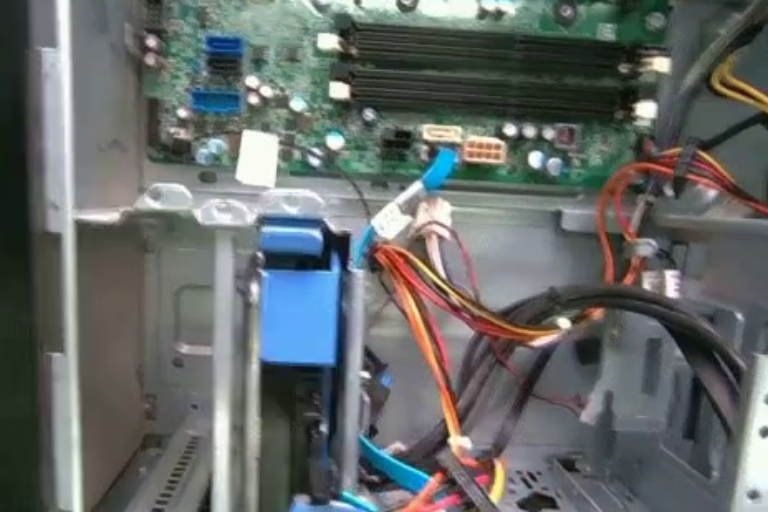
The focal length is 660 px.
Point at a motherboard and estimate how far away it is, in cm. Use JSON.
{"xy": [373, 38], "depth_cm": 30.6}
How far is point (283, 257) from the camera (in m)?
0.19
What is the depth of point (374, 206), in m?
0.33
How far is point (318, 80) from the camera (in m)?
0.31
